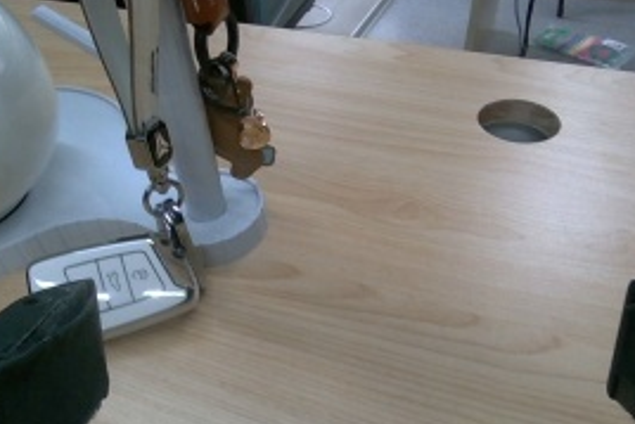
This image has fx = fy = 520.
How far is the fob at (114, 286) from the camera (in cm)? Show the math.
True span ≈ 3.7 cm
Opposite edges: (104, 246), (126, 333)
Span in pixels = √((126 − 104)² + (333 − 246)²) = 90 px
Distance = focal length × true span / span in pixels = 520 × 3.7 / 90 = 21.4 cm
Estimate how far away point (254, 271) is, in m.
0.245
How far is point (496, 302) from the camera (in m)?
0.225
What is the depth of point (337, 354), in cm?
21.2
